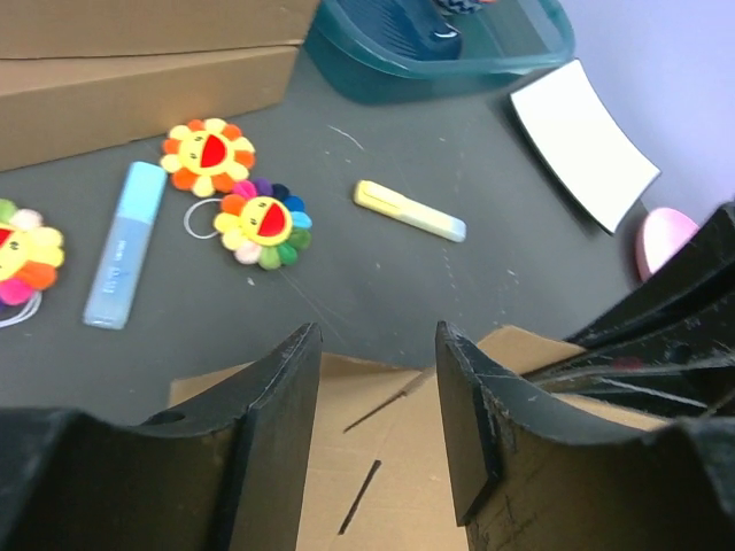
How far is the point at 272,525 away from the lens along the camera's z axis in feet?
0.288

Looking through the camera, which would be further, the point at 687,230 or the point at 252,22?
the point at 687,230

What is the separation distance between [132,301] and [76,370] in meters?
0.052

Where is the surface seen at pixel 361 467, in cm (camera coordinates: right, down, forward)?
(-0.7, 11.1, 25.9)

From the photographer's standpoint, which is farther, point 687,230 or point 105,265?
point 687,230

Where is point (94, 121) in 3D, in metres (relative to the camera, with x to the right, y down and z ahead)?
(-0.184, -0.103, 0.293)

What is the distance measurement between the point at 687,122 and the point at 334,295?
1.929 feet

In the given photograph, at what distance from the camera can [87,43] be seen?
10.25 inches

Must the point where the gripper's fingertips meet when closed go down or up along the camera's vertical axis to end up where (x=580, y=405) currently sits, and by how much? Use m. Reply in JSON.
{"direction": "down", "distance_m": 0.046}

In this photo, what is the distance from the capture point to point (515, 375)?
3.86 inches

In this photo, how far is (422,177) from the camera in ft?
1.506

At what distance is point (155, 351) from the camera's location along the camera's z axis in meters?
0.290

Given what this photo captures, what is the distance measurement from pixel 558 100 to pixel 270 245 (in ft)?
1.578

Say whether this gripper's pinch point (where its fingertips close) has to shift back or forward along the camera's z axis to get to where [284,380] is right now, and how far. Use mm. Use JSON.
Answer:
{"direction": "back", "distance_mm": 52}

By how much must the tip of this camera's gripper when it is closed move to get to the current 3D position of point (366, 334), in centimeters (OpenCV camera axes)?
(-0.6, 2.9, 21.8)

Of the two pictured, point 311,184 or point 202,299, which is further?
point 311,184

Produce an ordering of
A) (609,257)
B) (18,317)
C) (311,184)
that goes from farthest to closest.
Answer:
(609,257)
(311,184)
(18,317)

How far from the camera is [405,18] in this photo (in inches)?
19.76

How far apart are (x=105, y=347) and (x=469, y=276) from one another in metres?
0.312

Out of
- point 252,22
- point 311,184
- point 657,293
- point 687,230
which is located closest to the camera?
point 657,293

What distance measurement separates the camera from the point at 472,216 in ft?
1.554

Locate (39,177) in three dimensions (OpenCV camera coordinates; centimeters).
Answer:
(-22.1, -6.5, 29.3)

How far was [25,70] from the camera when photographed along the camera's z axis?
25.1 cm

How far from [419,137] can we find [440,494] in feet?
1.138

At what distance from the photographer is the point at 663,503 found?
0.118 ft

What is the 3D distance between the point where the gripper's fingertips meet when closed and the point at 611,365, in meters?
0.110

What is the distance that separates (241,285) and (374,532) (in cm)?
19.0
